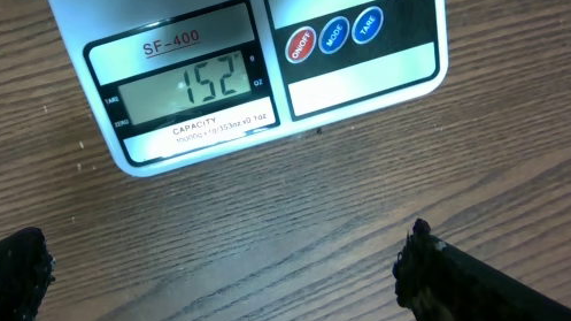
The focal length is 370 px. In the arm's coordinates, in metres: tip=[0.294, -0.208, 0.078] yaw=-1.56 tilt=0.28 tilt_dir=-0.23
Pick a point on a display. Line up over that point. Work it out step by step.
Display: pixel (211, 81)
Where the gripper would land: (218, 154)
Offset right in the picture: about -0.004 m
Offset up in the picture: about 0.037 m
Picture right, in the arm's axes = (cos(yaw), sin(yaw)) = (cos(-1.56), sin(-1.56)) = (0.011, -1.000)
Picture up, in the arm's axes = (-sin(yaw), cos(yaw)) = (1.000, 0.011)
Move = offset right * picture right + offset up * picture up = -0.004 * (0.011, -1.000) + 0.037 * (1.000, 0.011) = (0.037, 0.004) m
Target = tip + move = (0.294, -0.208) + (0.037, 0.004) = (0.331, -0.204) m
Length of the move = sqrt(0.037^2 + 0.004^2) = 0.037 m
Lined up already (within 0.02 m)? 0.037 >= 0.02, so no
